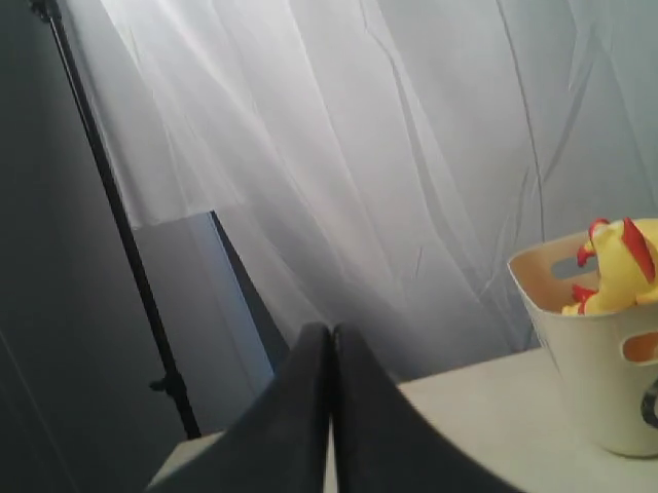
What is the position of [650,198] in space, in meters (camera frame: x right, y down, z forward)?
(0.476, -0.037, 0.755)

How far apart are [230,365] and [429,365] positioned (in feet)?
1.623

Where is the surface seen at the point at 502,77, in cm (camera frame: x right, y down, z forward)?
(25.7, -21.5, 75.0)

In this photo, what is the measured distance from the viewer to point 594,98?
73.5cm

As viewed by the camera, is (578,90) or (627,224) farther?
(578,90)

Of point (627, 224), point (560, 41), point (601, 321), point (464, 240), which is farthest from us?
point (464, 240)

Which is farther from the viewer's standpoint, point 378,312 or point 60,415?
point 60,415

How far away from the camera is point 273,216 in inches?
35.76

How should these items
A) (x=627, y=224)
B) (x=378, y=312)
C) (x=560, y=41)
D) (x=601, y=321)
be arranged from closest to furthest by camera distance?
1. (x=627, y=224)
2. (x=601, y=321)
3. (x=560, y=41)
4. (x=378, y=312)

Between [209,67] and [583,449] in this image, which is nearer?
[583,449]

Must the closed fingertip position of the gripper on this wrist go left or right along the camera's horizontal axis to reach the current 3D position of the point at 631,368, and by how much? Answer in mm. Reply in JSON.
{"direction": "right", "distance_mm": 244}

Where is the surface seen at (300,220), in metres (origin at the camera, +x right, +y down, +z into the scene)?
(-0.048, -0.006, 0.898)

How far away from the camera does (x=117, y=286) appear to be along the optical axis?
42.30 inches

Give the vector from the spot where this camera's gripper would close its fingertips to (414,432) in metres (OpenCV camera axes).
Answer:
(0.011, -0.002, -0.047)

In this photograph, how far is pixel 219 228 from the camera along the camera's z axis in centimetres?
100.3

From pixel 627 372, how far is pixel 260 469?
1.449ft

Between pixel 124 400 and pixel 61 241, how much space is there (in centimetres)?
37.3

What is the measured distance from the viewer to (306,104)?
0.827m

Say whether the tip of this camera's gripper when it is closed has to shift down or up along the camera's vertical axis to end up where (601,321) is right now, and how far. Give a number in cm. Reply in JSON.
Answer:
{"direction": "down", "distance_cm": 4.7}

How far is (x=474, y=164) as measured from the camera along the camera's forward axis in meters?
0.790

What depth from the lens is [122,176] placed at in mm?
909

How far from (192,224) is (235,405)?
1.458ft

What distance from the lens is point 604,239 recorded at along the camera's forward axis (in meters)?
0.349

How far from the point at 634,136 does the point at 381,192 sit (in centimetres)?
37.4

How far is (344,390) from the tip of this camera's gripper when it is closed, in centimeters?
3.3

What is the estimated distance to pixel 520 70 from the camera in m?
0.743

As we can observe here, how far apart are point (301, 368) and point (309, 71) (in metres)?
0.769
